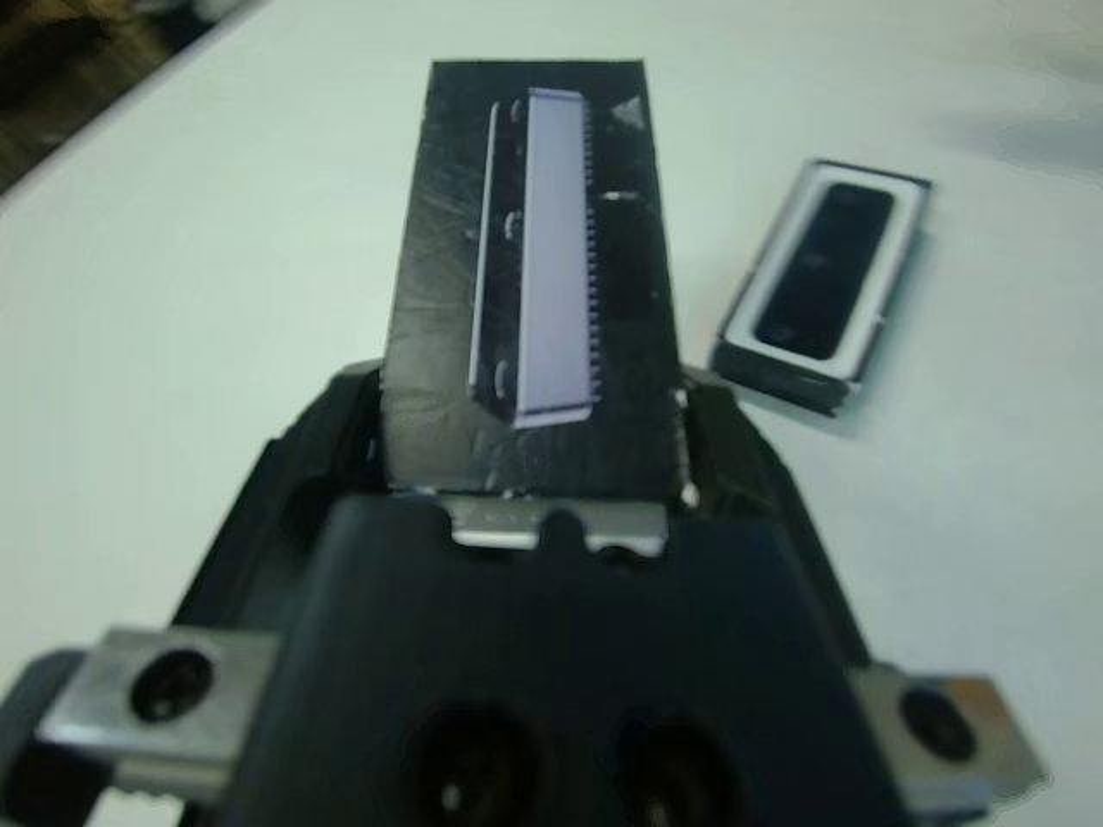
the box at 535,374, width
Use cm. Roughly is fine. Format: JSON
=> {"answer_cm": 5}
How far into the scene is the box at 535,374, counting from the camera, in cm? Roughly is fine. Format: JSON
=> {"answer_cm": 9}
